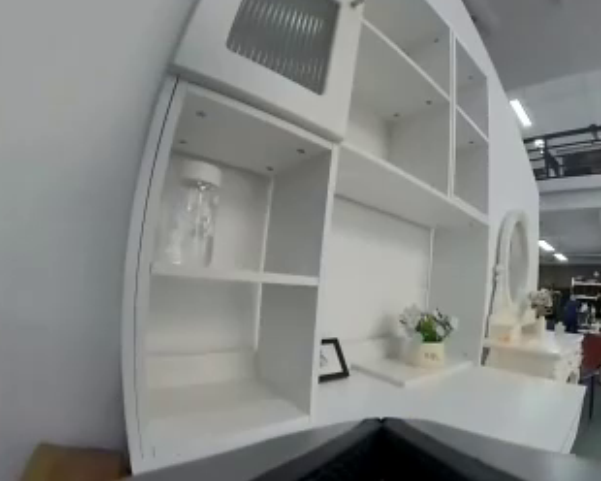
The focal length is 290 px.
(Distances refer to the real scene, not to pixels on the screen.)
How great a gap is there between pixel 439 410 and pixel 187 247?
0.562m

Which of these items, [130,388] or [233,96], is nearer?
[130,388]

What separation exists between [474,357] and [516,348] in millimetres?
569

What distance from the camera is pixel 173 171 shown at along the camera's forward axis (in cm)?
60.9

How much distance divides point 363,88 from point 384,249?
0.506 m

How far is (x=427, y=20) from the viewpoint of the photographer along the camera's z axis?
0.804m

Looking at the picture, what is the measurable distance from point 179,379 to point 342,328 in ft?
1.482

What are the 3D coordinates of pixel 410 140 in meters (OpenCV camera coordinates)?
(0.334, -0.329, 0.878)

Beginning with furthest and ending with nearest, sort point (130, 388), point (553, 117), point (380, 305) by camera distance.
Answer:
point (553, 117)
point (380, 305)
point (130, 388)

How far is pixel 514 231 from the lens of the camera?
168.3 cm

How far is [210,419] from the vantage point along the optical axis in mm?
440

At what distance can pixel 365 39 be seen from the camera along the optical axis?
2.060ft

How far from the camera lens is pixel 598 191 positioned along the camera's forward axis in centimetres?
289.5

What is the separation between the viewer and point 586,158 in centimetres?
324.0

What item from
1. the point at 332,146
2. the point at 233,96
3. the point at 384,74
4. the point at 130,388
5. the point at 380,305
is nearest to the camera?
the point at 130,388

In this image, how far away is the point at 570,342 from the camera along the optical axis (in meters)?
1.199

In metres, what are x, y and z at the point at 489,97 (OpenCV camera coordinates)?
(0.702, -0.596, 0.953)

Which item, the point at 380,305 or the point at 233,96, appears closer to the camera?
the point at 233,96

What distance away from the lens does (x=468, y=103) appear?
101.0 centimetres

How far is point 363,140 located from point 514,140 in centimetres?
176.7

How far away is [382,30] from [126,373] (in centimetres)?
115.1

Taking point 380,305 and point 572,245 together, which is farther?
point 572,245

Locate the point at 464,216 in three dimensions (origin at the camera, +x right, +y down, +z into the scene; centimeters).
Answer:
(51.5, -9.0, 84.0)
